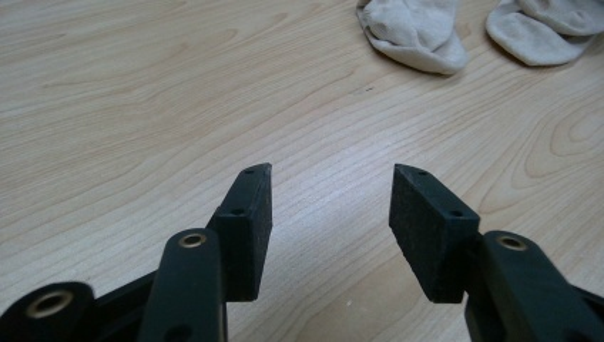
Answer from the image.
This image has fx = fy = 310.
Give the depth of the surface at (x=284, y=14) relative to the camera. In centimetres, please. 27.2
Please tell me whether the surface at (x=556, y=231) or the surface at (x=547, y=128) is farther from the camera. surface at (x=547, y=128)
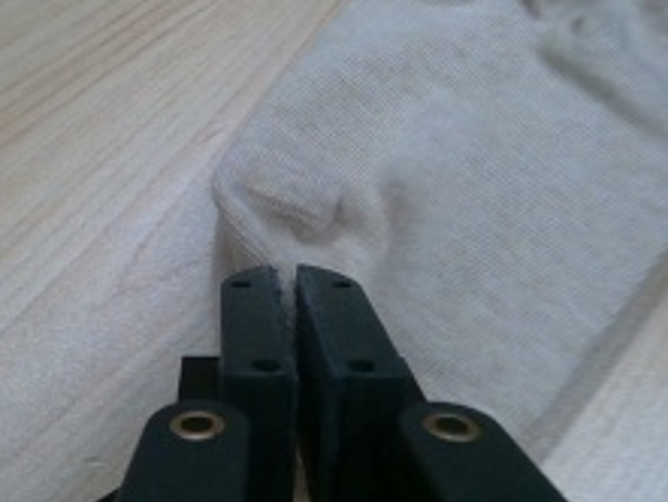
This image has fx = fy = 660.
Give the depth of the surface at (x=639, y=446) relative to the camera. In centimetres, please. 12.9
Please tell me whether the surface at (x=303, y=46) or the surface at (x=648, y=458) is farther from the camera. surface at (x=303, y=46)
